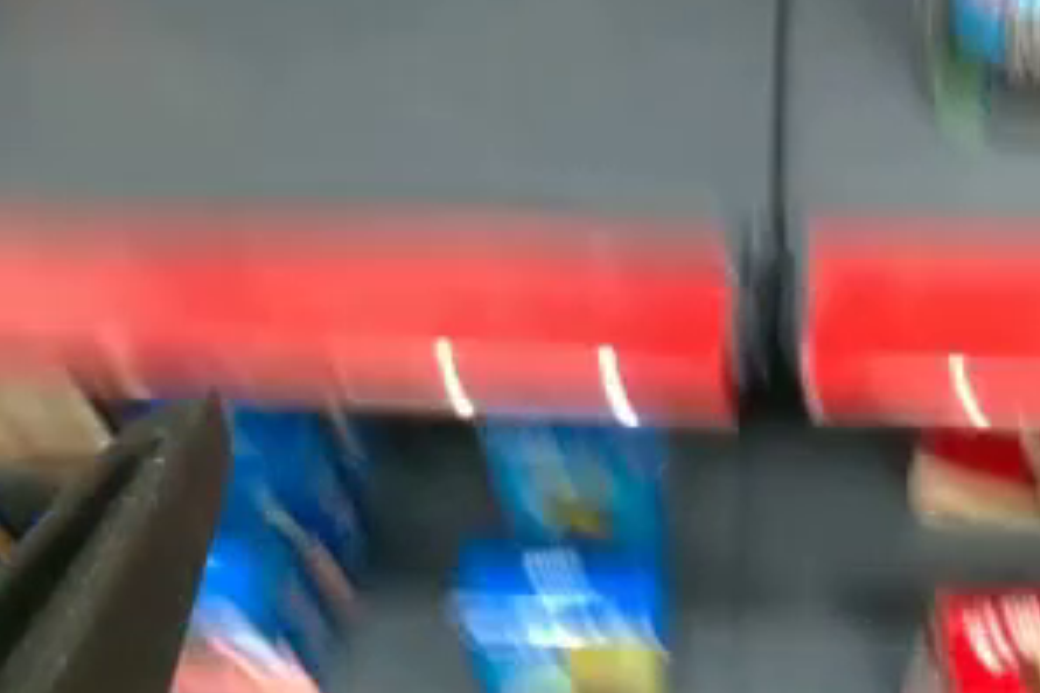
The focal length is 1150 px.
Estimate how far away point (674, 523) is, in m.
0.757
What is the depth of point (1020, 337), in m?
0.291
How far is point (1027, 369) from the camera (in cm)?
29.5
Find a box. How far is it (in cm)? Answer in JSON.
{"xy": [565, 624], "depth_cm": 57.1}
